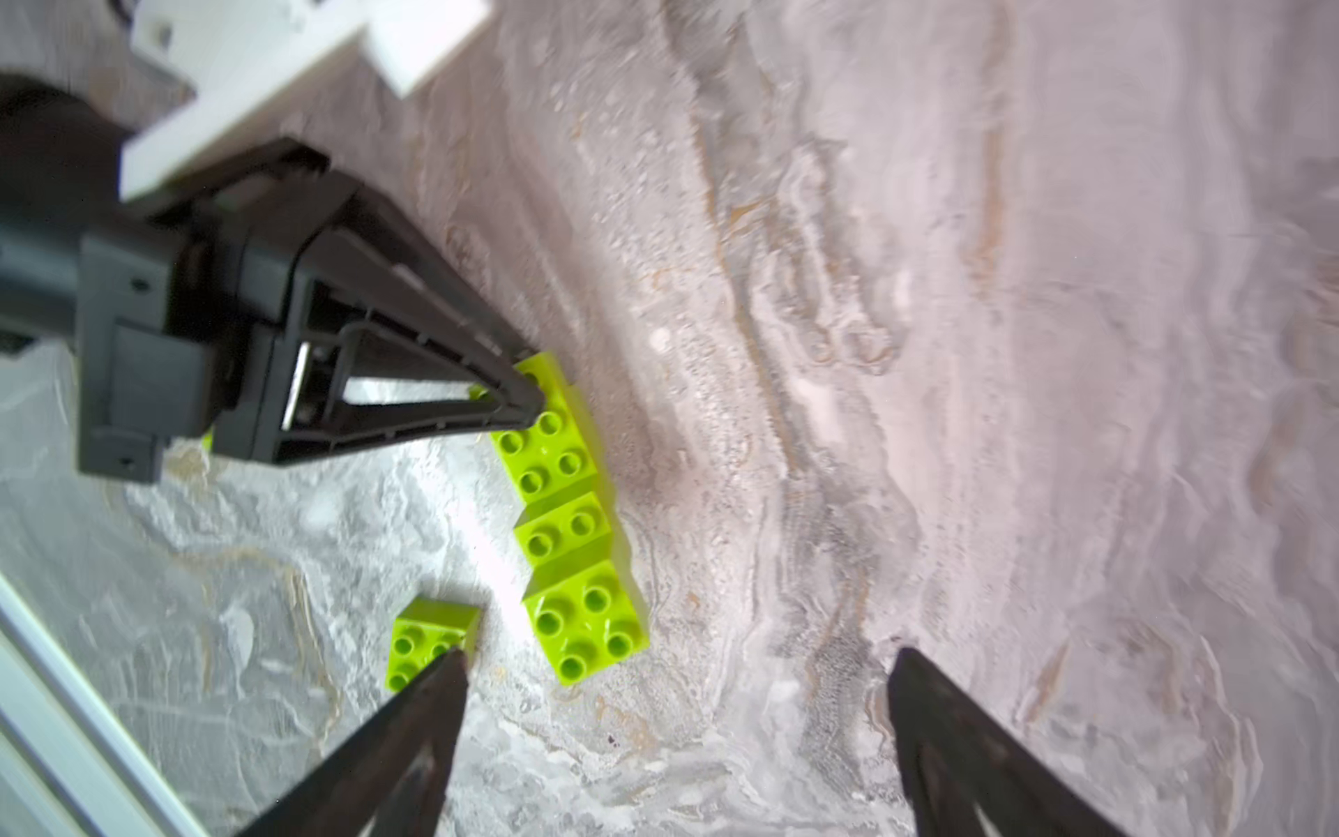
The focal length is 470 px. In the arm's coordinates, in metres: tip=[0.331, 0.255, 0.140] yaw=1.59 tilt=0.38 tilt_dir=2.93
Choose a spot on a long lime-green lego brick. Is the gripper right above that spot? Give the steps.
Long lime-green lego brick: at (583, 597)
Spot straight below the gripper: (647, 494)
Gap right in the image ≈ -0.022 m
Gap up in the image ≈ -0.009 m
Image right, in the arm's axes = (cos(yaw), sin(yaw)) = (cos(1.59), sin(1.59)) = (-0.019, 1.000)
Image up, in the arm's axes = (-sin(yaw), cos(yaw)) = (-1.000, -0.019)
Move = gap right × image right + gap up × image up = -0.022 × (-0.019, 1.000) + (-0.009) × (-1.000, -0.019) = (0.009, -0.022) m
Goal = tip + move = (0.331, 0.255) + (0.009, -0.022) = (0.340, 0.233) m
Distance to move = √(0.009² + (-0.022)²) = 0.024 m
Lined up (within 0.02 m)? 0.024 ≥ 0.02, so no
